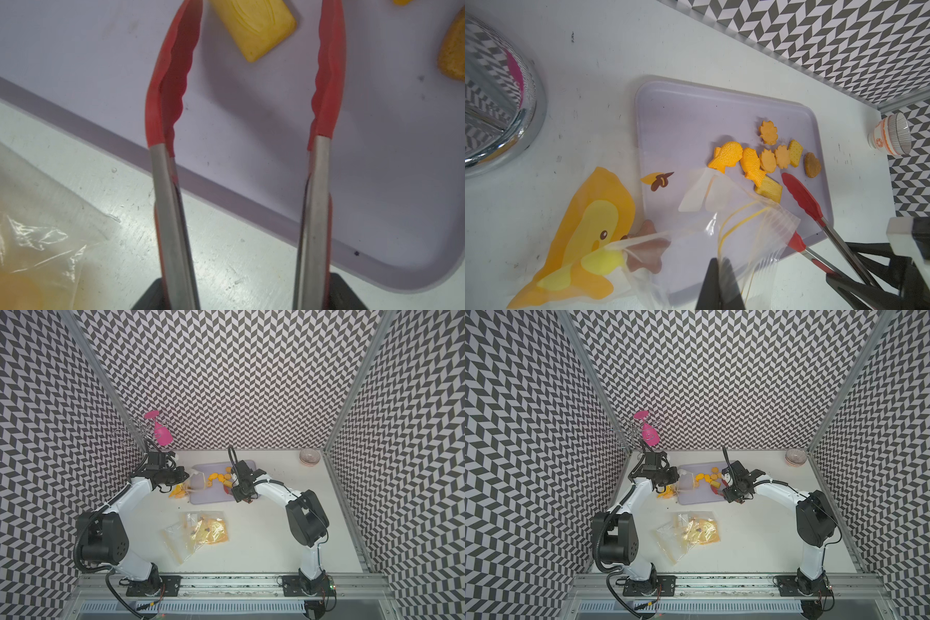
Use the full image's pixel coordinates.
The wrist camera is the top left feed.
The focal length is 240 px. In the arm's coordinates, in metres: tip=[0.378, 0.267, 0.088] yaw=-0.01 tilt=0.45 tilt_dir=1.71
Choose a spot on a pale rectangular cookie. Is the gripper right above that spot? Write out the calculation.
Pale rectangular cookie: pixel (247, 2)
Where the gripper would land: (239, 230)
Offset right in the image: about 0.004 m
Offset up in the image: about 0.127 m
Image right, in the arm's axes = (cos(yaw), sin(yaw)) = (cos(-0.01), sin(-0.01)) = (1.000, -0.010)
Image up, in the arm's axes = (-sin(yaw), cos(yaw)) = (0.010, 1.000)
Move = offset right * image right + offset up * image up = 0.004 * (1.000, -0.010) + 0.127 * (0.010, 1.000) = (0.005, 0.127) m
Goal = tip + move = (0.378, 0.267) + (0.005, 0.127) = (0.383, 0.394) m
Length of the move = sqrt(0.005^2 + 0.127^2) = 0.127 m
Lined up (within 0.02 m)? 0.127 >= 0.02, so no
